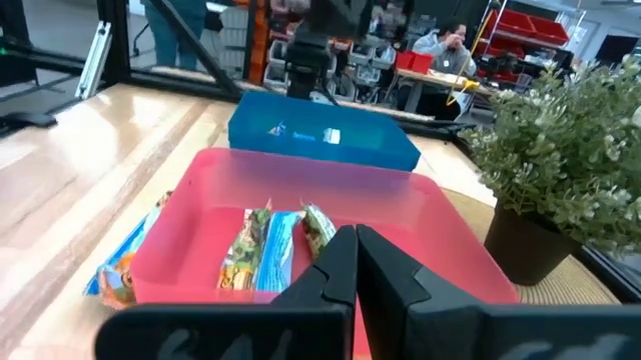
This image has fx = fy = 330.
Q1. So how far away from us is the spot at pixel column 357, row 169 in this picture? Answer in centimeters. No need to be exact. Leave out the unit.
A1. 36

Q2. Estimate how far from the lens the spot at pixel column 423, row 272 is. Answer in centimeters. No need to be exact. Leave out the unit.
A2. 7

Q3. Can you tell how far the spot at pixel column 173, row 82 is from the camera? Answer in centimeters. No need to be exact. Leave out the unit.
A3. 63

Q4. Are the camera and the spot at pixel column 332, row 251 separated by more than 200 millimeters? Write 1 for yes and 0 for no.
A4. 0

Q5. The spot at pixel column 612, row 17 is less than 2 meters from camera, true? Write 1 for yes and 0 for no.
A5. 0

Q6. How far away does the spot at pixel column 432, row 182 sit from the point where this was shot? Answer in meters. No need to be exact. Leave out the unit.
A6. 0.36

